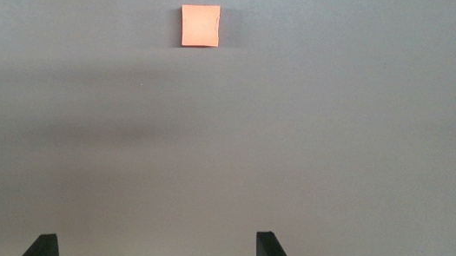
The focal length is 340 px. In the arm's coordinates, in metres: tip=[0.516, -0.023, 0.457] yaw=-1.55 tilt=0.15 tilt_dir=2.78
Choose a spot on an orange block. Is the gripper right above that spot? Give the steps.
Orange block: pixel (200, 18)
Going straight down, the gripper lands at: (185, 83)
Gap right in the image ≈ 0.025 m
Gap up in the image ≈ 0.111 m
Image right, in the arm's axes = (cos(yaw), sin(yaw)) = (cos(-1.55), sin(-1.55)) = (0.021, -1.000)
Image up, in the arm's axes = (-sin(yaw), cos(yaw)) = (1.000, 0.021)
Move = gap right × image right + gap up × image up = 0.025 × (0.021, -1.000) + 0.111 × (1.000, 0.021) = (0.112, -0.023) m
Goal = tip + move = (0.516, -0.023) + (0.112, -0.023) = (0.628, -0.046) m
Distance to move = √(0.112² + (-0.023)²) = 0.114 m
Lined up (within 0.02 m)? 0.114 ≥ 0.02, so no
